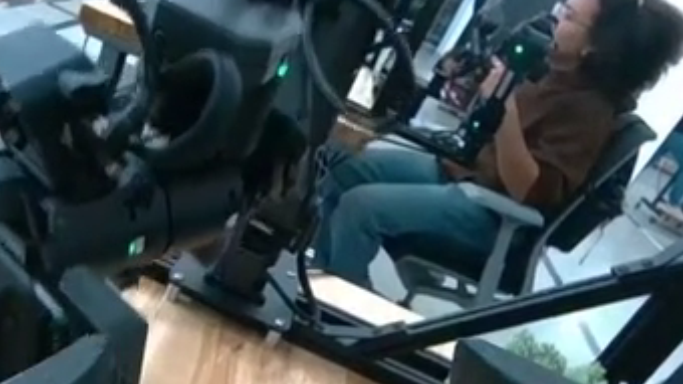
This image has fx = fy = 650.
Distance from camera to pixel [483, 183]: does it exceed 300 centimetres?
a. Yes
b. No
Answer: b. No
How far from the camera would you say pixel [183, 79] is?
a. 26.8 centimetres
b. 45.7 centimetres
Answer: a. 26.8 centimetres
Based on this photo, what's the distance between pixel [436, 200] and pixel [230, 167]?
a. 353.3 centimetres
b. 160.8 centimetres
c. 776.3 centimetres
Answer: b. 160.8 centimetres
